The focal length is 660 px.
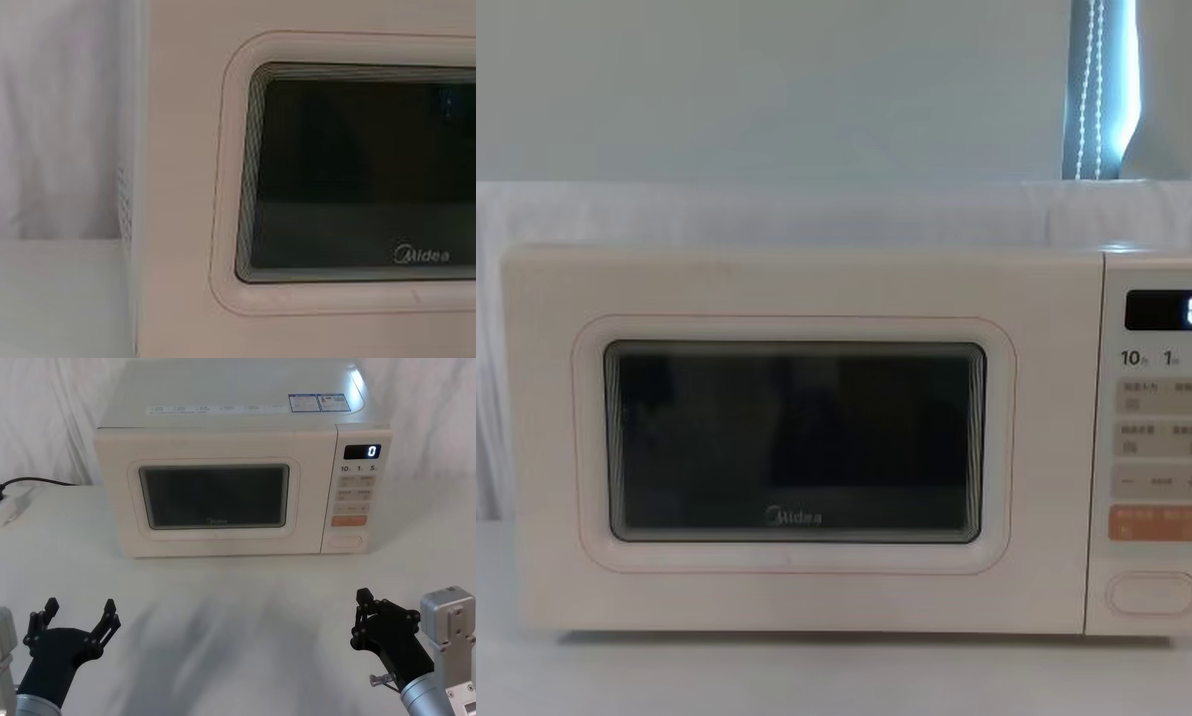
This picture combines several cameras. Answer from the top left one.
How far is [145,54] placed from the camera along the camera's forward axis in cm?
32.4

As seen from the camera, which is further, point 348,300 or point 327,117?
point 348,300

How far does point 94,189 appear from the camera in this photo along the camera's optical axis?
682 millimetres

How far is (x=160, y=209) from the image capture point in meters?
0.347

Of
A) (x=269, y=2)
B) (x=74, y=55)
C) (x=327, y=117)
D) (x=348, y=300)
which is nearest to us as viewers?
(x=269, y=2)

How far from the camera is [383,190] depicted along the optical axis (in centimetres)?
37.9

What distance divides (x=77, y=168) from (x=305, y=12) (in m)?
0.399

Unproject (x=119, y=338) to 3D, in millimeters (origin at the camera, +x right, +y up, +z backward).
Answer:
(-82, -110, -443)

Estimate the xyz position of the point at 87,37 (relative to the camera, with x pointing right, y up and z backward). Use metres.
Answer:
(-0.146, 0.136, -0.636)

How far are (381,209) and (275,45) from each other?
114mm

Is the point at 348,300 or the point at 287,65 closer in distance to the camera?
the point at 287,65

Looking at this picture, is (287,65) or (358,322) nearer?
(287,65)

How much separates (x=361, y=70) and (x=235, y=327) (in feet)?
0.514

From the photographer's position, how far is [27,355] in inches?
16.21

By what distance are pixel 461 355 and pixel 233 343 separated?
0.147 metres

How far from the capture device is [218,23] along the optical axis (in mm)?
324

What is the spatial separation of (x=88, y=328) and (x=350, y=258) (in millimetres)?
190

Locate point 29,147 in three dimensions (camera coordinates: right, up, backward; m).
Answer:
(-0.211, 0.032, -0.654)

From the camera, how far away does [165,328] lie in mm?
370

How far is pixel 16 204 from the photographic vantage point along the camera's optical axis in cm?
66.7

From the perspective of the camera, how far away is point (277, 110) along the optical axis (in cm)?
34.9

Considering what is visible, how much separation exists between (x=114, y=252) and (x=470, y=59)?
0.350m

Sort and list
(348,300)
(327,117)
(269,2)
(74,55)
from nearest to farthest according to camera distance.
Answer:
1. (269,2)
2. (327,117)
3. (348,300)
4. (74,55)
